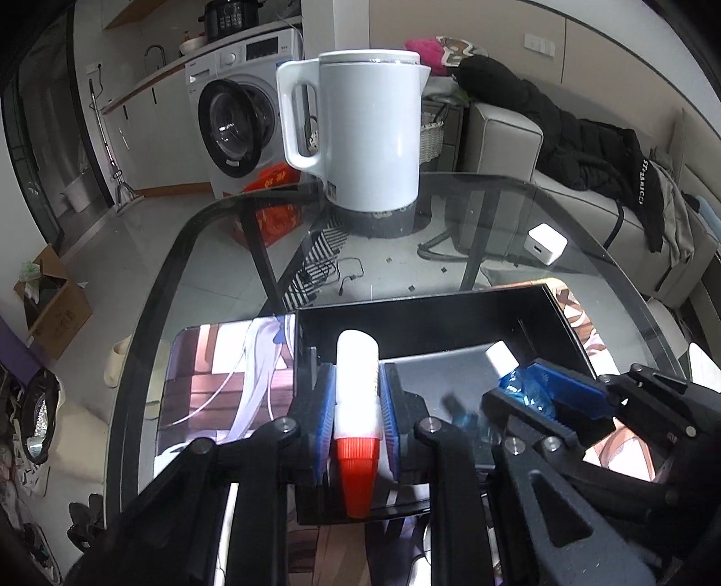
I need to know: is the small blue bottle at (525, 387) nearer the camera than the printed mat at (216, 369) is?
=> yes
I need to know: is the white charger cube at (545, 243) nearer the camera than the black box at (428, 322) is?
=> no
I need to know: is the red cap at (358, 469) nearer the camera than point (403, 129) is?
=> yes
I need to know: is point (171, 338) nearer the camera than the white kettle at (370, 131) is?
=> yes
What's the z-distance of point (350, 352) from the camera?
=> approximately 0.119 metres
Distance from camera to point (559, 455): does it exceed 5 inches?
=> no
